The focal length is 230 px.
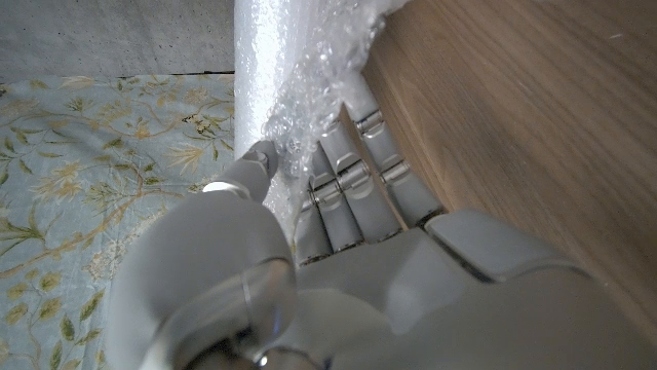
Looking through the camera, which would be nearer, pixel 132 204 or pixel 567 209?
pixel 567 209

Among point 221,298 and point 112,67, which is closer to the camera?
point 221,298

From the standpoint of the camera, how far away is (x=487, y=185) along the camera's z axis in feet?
0.758

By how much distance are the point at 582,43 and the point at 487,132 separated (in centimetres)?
8.0

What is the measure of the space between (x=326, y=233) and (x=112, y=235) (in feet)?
1.849

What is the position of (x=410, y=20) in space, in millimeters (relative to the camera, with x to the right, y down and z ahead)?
(118, -213, 310)

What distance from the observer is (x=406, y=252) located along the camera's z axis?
6.7cm

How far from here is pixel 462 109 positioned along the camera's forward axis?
0.818ft

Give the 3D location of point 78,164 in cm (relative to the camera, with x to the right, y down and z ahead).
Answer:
(-57.4, -5.6, 53.6)

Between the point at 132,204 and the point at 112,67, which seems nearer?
the point at 132,204

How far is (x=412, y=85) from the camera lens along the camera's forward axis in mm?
317

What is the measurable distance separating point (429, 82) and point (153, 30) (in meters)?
0.912

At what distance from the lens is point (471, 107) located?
0.239 metres

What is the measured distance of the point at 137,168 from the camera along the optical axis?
1.841 feet

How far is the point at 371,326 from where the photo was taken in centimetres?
5.3

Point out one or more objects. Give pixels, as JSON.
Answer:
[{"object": "bubble wrap", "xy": [307, 93]}]

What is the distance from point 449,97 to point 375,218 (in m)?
0.230

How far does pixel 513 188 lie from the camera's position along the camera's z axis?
209 millimetres
